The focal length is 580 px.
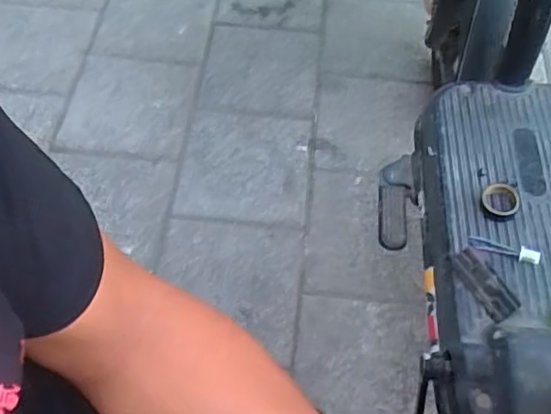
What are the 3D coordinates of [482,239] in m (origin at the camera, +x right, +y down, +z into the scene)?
(0.228, 0.036, 0.637)

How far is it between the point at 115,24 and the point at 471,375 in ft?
2.861

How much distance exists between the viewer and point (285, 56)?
1.073 m

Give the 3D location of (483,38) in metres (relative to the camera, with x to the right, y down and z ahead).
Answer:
(0.294, -0.238, 0.803)

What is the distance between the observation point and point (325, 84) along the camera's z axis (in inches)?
42.84

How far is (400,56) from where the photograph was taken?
1.054 meters

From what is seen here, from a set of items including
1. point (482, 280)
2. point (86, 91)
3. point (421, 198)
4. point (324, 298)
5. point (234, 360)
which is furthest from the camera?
point (86, 91)

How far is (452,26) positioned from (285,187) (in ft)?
1.286

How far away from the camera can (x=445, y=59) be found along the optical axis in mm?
995

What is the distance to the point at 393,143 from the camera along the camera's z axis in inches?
39.21

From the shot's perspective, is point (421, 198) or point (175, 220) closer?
point (421, 198)

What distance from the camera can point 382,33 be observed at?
106.0 centimetres

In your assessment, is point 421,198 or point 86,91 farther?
point 86,91

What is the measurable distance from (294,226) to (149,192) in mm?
267

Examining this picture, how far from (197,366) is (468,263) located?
36.3 cm

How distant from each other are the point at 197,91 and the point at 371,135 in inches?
13.00

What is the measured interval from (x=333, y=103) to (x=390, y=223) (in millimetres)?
385

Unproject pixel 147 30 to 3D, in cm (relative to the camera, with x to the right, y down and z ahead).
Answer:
(-23.3, -32.1, 105.4)

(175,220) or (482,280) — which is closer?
(482,280)

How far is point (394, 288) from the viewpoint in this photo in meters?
0.918

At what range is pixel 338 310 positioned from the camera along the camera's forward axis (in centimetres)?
91.4

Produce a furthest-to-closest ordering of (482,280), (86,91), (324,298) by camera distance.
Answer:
(86,91)
(324,298)
(482,280)

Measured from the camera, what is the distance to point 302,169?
3.286ft
